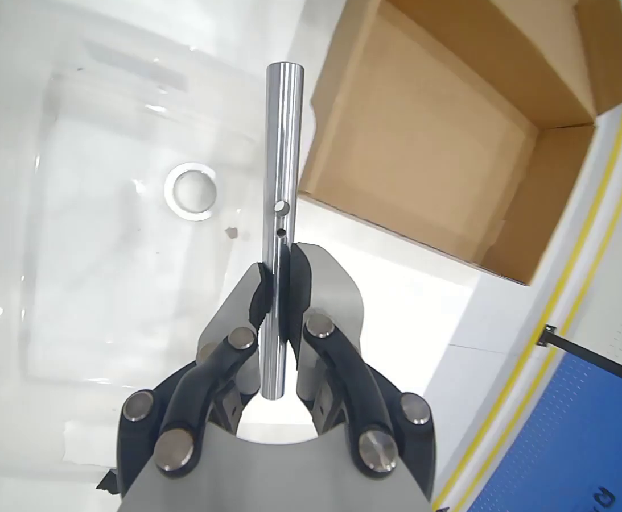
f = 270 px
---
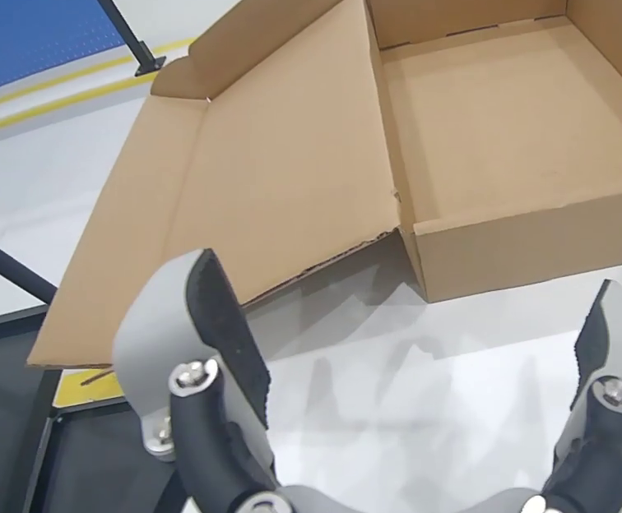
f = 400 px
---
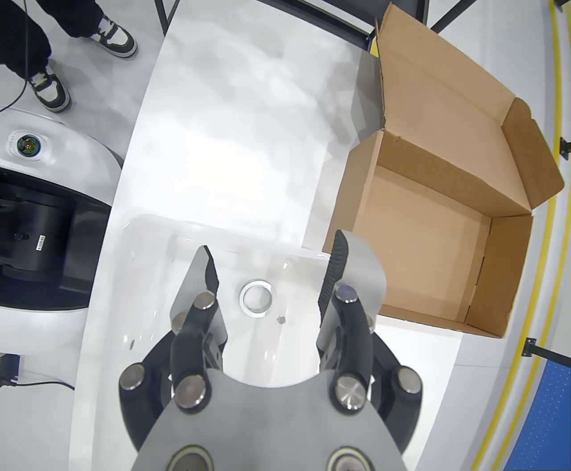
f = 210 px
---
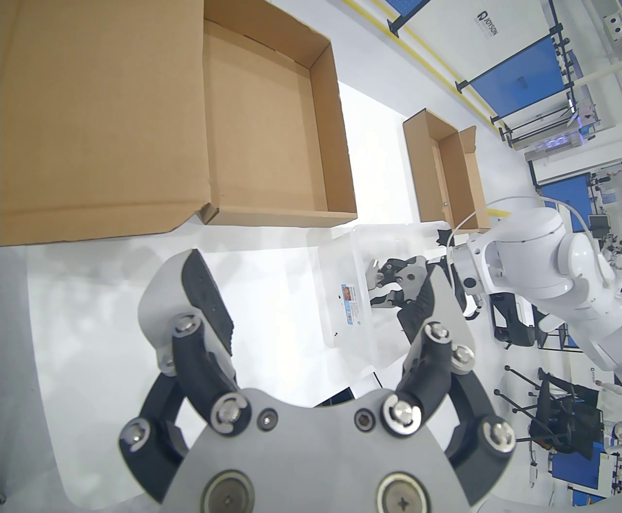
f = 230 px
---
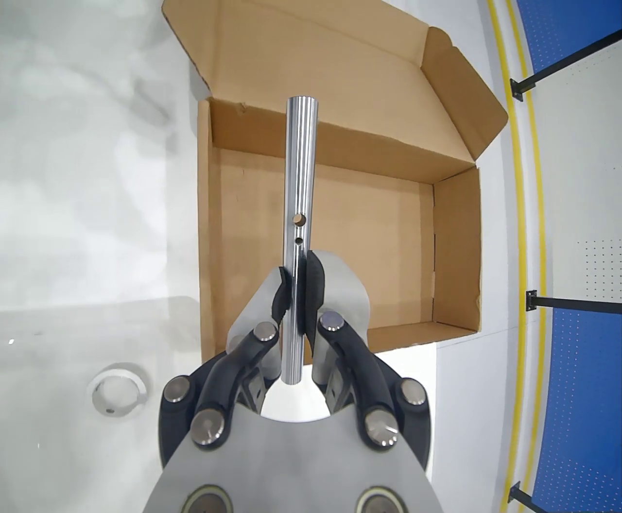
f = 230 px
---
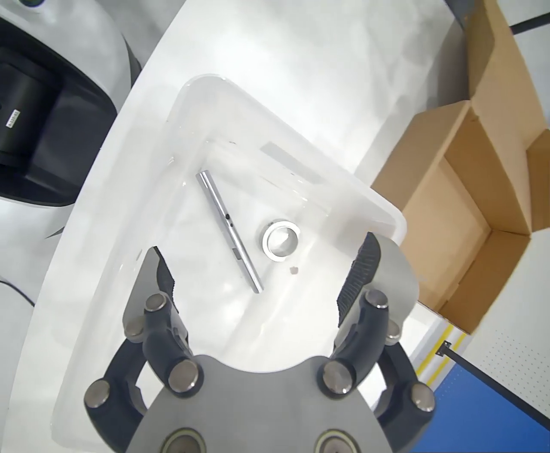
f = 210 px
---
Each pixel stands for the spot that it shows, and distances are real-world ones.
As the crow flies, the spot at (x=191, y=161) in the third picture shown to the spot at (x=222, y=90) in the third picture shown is 4 inches.
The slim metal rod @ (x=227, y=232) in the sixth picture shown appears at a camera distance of 9 inches.
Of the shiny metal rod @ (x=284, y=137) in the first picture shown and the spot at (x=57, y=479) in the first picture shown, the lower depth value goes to the shiny metal rod @ (x=284, y=137) in the first picture shown.
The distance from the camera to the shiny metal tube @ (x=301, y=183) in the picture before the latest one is 4 inches.
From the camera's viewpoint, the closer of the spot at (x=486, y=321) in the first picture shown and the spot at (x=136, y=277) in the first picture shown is the spot at (x=136, y=277) in the first picture shown.
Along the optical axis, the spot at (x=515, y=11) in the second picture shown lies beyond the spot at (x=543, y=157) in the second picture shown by 4 inches.
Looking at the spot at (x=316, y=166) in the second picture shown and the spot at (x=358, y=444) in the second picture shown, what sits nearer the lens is the spot at (x=358, y=444) in the second picture shown.
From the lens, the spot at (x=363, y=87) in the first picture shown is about 11 inches away.
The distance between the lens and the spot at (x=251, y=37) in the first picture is 9 inches.
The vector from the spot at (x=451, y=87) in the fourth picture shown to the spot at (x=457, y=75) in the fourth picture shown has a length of 16 inches.
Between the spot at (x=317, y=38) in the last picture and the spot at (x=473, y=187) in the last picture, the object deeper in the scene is the spot at (x=473, y=187) in the last picture.
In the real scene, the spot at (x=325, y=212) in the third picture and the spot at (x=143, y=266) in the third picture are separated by 10 inches, point to point.
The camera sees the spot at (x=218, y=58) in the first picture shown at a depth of 9 inches.
